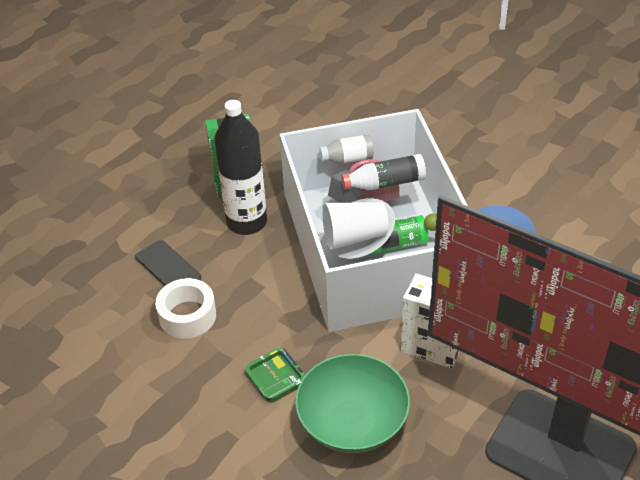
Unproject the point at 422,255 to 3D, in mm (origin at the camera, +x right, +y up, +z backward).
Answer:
(186, -28, -1770)

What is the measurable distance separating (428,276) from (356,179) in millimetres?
260

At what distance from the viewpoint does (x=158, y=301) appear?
6.123ft

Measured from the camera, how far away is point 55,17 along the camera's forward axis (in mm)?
2649

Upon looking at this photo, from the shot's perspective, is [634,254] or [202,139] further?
[202,139]

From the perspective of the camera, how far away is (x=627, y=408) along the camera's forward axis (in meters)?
1.492

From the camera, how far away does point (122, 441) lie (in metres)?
1.707

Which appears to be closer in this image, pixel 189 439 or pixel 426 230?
pixel 189 439

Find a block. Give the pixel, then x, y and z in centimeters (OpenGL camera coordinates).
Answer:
[340, 190], at (4.2, 10.1, -198.2)

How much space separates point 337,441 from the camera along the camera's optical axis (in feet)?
5.529

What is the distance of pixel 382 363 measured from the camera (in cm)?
173.1

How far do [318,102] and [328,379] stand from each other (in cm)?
83.9

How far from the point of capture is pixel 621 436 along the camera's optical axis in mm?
1671

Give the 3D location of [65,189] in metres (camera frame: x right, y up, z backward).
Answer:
(-0.566, 0.112, -2.167)

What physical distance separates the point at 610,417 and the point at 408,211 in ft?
2.296

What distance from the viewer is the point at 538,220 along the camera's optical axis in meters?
2.052

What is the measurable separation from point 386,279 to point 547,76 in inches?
34.80

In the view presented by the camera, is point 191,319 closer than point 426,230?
Yes
